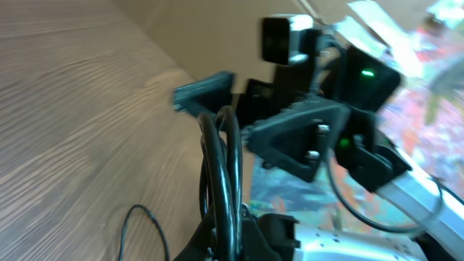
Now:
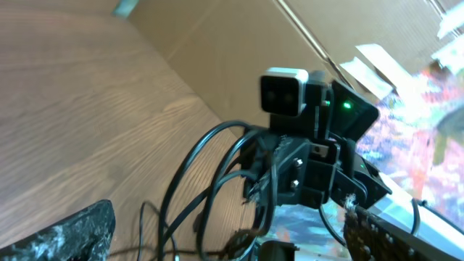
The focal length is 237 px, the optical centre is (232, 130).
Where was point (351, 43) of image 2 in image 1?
[343, 2]
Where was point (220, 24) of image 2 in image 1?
out of view
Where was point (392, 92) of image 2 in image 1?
[386, 52]
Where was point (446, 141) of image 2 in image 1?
[438, 101]
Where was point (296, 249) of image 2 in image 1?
[295, 222]
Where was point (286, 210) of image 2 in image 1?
[280, 180]
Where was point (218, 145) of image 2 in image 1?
hidden
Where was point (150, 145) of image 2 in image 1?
[133, 123]
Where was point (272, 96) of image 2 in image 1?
moved
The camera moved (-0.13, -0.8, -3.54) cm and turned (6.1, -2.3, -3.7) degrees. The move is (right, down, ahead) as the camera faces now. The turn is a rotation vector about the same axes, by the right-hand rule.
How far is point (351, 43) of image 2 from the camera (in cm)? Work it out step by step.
Same point in image 1: (343, 2)
Lens distortion: small
Without the rotation = (343, 2) rotated by (-6.1, 2.3, 3.7) degrees = (356, 38)
Parallax in x = 356 - 351 = 5 px, too small to triangulate
Estimated depth: about 74.7 cm
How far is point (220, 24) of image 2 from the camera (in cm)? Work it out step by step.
Same point in image 1: out of view, so can't triangulate
Estimated depth: about 80.9 cm
